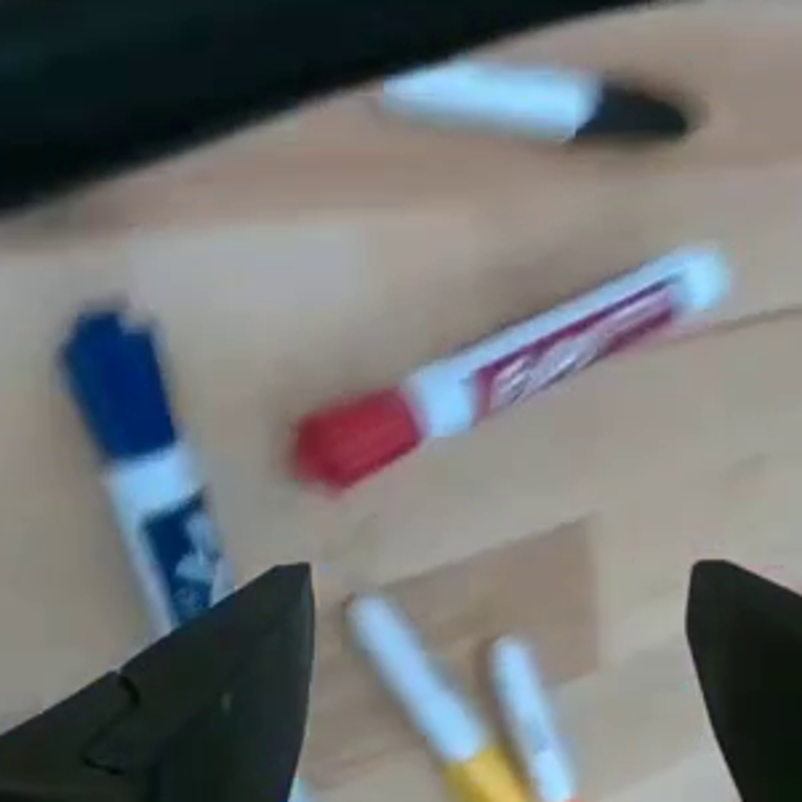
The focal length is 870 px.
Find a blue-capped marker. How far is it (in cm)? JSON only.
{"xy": [110, 355], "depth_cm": 15.7}
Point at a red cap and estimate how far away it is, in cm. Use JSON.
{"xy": [358, 432], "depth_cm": 18.3}
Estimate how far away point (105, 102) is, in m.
0.161
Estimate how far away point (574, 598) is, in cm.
23.9
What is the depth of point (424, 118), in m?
0.194
